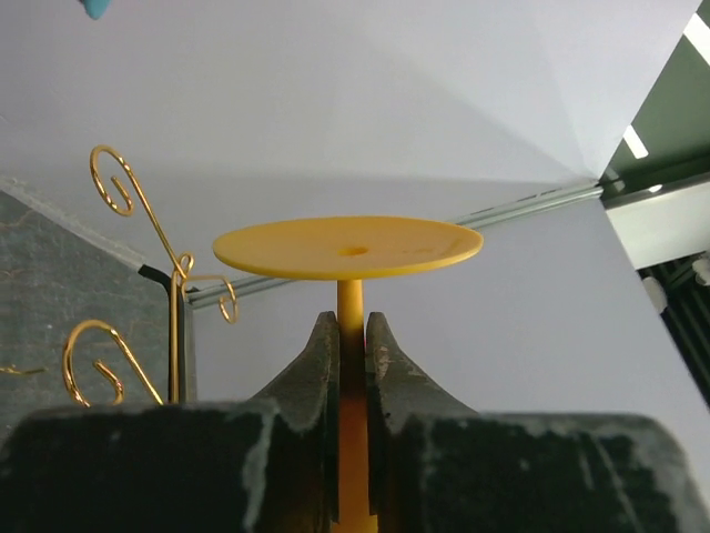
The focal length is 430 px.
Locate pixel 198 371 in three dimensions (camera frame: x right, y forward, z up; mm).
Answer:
(-361, 950, -232)

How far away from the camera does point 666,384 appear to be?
0.785 metres

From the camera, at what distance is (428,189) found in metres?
0.814

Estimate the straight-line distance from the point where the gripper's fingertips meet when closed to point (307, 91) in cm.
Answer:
45.8

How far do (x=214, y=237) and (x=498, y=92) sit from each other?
53.0 cm

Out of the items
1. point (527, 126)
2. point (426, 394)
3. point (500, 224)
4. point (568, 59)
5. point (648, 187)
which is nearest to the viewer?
point (426, 394)

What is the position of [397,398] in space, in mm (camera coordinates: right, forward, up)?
(6, 79, -24)

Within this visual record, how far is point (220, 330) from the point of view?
3.219 feet

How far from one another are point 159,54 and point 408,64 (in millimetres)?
287

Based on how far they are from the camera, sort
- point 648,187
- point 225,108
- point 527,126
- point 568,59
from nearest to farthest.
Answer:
1. point 225,108
2. point 568,59
3. point 527,126
4. point 648,187

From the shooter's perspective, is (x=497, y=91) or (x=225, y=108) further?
(x=497, y=91)

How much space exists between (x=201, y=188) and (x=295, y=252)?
1.925ft

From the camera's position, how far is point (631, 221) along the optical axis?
1381mm

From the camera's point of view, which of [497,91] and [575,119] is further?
[575,119]

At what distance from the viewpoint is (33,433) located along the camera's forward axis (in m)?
0.033

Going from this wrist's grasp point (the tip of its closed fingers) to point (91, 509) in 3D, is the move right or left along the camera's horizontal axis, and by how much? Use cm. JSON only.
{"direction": "left", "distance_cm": 1.6}

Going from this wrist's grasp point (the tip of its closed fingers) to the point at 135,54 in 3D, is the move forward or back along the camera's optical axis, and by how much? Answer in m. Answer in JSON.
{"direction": "forward", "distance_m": 0.293}

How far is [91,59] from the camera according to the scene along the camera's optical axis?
43.7cm

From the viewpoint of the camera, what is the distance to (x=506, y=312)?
0.886 metres

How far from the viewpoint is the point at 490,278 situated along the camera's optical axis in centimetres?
91.9

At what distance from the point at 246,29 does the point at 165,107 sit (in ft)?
0.457

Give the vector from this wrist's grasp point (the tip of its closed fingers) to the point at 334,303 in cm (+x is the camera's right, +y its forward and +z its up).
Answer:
(-5.8, 80.9, -6.4)

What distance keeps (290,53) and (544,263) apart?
26.53 inches

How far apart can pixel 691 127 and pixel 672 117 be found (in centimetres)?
7.4

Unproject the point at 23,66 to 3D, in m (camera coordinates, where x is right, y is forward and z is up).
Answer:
(-0.337, 0.427, 0.199)

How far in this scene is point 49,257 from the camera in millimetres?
599

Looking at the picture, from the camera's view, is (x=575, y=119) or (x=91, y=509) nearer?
(x=91, y=509)
